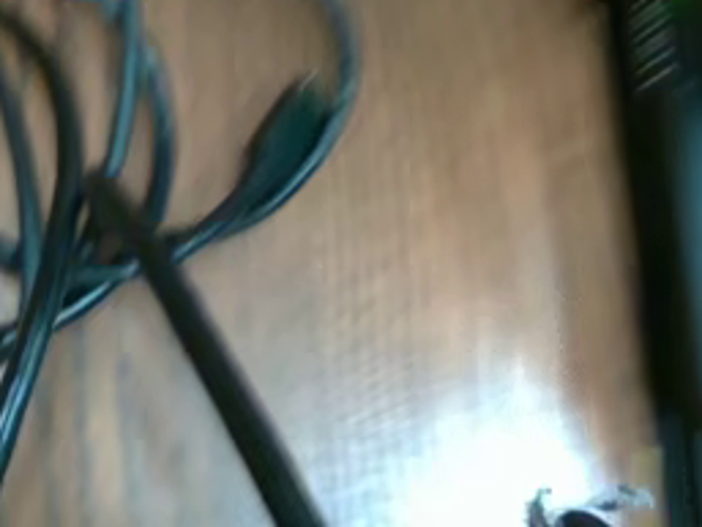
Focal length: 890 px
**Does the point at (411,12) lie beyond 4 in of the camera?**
Yep.

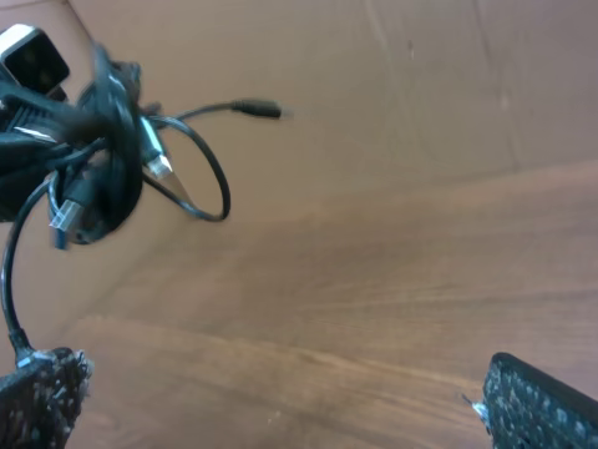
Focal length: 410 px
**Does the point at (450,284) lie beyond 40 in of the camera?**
Nope.

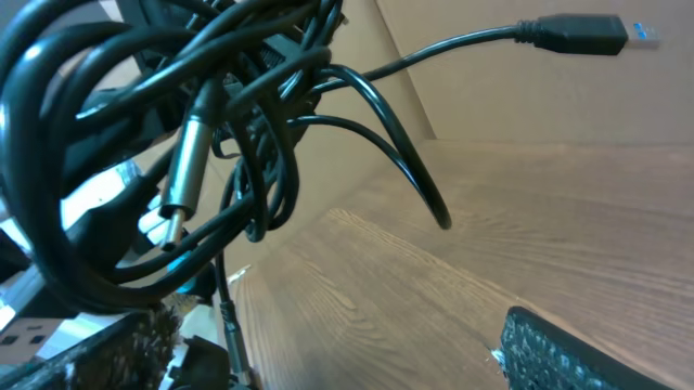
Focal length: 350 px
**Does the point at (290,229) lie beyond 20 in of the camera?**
Yep.

